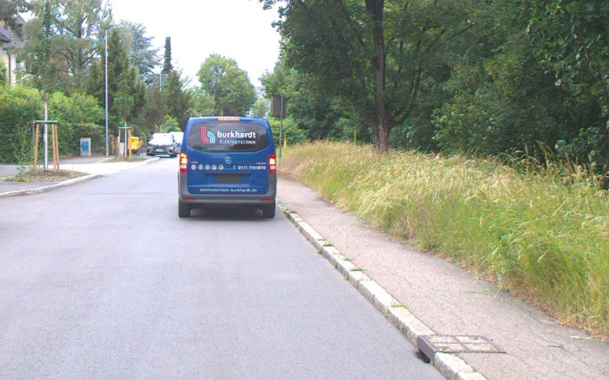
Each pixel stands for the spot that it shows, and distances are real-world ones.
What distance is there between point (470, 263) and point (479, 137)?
28218mm

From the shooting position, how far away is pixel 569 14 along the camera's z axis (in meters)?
17.9

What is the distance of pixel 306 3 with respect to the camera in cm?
3923

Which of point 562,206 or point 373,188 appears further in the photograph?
point 373,188

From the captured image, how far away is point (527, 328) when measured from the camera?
718 centimetres

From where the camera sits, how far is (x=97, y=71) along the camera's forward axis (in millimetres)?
62154

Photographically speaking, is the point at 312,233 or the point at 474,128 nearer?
the point at 312,233

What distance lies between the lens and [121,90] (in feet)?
172

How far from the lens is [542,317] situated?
778 centimetres

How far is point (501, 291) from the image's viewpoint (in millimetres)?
8798

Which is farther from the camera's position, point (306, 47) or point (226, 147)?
point (306, 47)

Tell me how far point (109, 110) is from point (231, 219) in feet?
155

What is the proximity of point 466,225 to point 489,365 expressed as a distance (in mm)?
5194

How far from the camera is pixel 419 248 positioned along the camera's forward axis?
12.3 meters

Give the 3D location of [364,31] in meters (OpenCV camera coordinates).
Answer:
(2.40, -6.04, 36.63)

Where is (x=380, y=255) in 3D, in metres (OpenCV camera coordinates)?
(0.93, 0.76, 11.31)

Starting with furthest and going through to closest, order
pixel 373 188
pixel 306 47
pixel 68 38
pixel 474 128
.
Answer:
pixel 68 38
pixel 474 128
pixel 306 47
pixel 373 188

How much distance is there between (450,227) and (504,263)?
3.11m

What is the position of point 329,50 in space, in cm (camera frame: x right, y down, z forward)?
(105, -545, 3745)

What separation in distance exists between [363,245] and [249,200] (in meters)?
4.45

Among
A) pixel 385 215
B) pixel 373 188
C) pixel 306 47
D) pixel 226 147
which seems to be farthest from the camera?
pixel 306 47

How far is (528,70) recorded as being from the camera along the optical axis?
1053 inches

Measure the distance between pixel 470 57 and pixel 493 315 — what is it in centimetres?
3871
